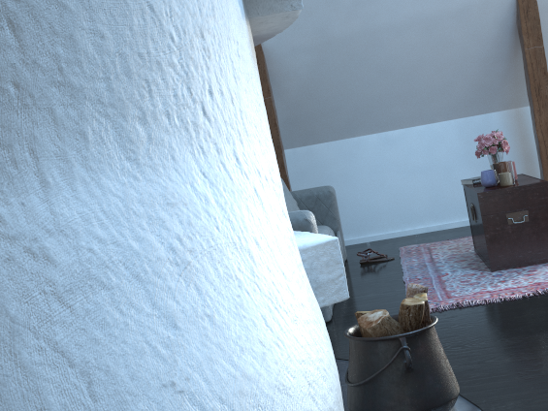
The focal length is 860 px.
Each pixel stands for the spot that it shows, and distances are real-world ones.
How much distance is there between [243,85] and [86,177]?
28.5 inches

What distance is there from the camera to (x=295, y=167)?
781cm

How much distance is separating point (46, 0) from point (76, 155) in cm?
31

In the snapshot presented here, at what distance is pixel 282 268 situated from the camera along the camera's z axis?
6.76 feet

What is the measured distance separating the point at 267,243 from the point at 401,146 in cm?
578

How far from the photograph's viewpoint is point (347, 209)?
25.5ft

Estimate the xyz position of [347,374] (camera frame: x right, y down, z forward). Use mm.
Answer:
(256, 585, 3031)

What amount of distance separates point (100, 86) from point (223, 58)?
496mm

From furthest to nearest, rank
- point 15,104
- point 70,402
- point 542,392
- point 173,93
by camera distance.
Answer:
point 542,392, point 173,93, point 15,104, point 70,402

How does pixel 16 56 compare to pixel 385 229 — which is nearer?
pixel 16 56

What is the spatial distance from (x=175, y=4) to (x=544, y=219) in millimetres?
3785

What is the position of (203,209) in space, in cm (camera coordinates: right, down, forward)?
(-15, 1, 185)

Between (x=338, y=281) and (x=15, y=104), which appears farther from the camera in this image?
(x=338, y=281)

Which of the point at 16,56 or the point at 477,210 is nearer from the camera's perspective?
the point at 16,56

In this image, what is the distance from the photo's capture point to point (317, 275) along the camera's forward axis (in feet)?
9.03

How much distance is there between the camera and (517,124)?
754 cm

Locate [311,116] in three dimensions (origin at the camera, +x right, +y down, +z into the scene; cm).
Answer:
(33, -78, 754)

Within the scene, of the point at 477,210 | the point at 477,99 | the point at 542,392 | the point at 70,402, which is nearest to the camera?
the point at 70,402

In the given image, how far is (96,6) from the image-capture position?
1.74 m

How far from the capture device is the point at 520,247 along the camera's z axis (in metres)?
5.23

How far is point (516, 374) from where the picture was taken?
10.5ft

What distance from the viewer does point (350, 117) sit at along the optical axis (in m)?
7.56

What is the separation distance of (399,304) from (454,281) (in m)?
0.54
